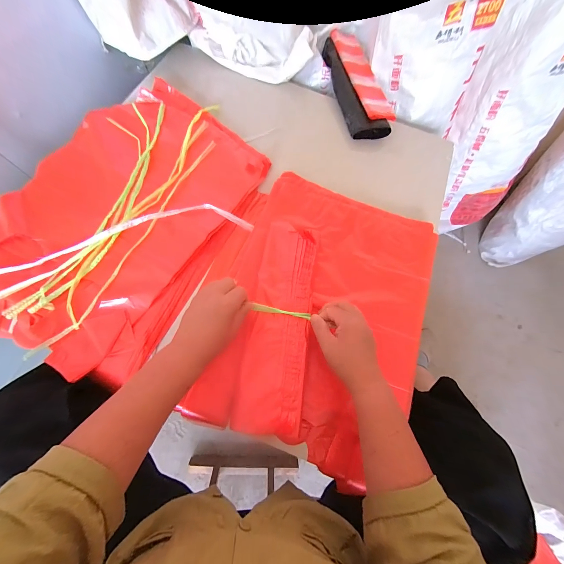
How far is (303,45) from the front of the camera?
566mm

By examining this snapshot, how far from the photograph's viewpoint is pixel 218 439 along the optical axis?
74.5cm

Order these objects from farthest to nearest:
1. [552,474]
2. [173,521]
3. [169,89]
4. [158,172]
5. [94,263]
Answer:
[552,474] > [169,89] > [158,172] > [94,263] > [173,521]

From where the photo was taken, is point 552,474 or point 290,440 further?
point 552,474

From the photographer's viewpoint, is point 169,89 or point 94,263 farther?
point 169,89

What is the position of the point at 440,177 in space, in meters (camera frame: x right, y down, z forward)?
(0.386, -0.255, 0.591)

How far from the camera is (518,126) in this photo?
2.075 feet

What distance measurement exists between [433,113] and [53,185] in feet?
2.868

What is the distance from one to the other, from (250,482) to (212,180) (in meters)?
0.828

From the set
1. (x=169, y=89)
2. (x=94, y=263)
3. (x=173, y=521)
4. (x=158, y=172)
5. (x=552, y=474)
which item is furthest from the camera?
(x=552, y=474)

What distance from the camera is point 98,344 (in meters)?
0.388

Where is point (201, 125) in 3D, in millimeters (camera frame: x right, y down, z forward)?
(-166, -322, 501)

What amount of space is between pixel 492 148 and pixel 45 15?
108.3 cm

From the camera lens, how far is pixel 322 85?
2.116 feet

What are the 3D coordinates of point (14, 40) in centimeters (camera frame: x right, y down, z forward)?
(-48.4, -43.8, 44.1)

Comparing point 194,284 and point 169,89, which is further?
point 169,89

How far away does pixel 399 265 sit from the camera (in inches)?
19.90

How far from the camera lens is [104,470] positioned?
0.235 meters

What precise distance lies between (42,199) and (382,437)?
67.1 centimetres

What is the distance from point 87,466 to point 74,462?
12 mm

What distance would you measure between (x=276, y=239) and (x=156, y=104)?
0.419 metres

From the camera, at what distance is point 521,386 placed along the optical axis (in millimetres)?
841

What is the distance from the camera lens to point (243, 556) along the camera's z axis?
0.834 feet
